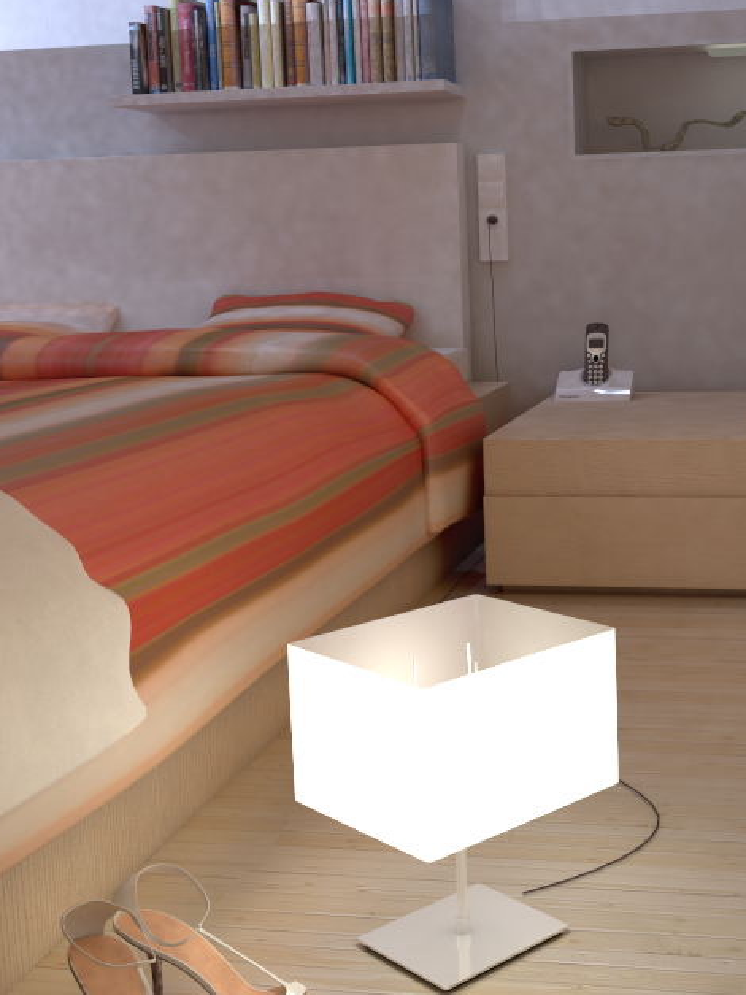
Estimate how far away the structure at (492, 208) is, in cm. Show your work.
Edge pixels: (491, 153), (493, 261)
Real span: about 29.2 cm
Apparent span = sqrt((493 - 491)^2 + (261 - 153)^2) = 108 px
Focal length: about 1410 px
Distance = focal length * real span / apparent span = 1410 * 29.2 / 108 = 381.2 cm
